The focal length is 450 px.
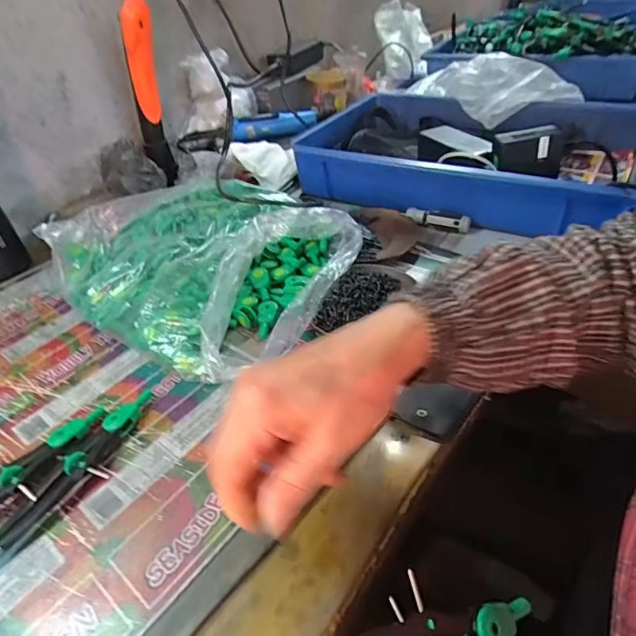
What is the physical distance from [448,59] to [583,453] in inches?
37.94

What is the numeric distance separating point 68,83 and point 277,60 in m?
0.419

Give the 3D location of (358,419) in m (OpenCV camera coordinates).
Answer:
(0.020, 0.050, 0.223)

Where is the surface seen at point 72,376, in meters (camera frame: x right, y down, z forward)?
(-0.231, 0.055, 0.427)

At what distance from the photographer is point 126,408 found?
14.58 inches

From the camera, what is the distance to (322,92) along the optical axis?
89.9 cm

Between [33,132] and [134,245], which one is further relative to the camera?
[33,132]

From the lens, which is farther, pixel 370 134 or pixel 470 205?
pixel 370 134

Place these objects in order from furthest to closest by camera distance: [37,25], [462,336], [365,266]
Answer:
1. [37,25]
2. [365,266]
3. [462,336]

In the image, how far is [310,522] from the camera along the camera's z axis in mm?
292

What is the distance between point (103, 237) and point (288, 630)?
462mm

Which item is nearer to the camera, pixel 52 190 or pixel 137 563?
pixel 137 563

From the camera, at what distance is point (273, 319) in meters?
0.447

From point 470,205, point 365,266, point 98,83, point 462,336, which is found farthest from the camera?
point 98,83

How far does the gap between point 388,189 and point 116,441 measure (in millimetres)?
438

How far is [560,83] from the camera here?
2.235ft

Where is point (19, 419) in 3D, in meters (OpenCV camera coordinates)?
(-0.256, 0.087, 0.389)

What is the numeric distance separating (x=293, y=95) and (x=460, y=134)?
389 millimetres

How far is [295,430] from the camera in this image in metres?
0.220

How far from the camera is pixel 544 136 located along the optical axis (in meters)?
0.553

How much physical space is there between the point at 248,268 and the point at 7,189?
398 mm

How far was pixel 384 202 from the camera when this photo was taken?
626 millimetres

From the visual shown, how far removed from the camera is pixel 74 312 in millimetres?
502
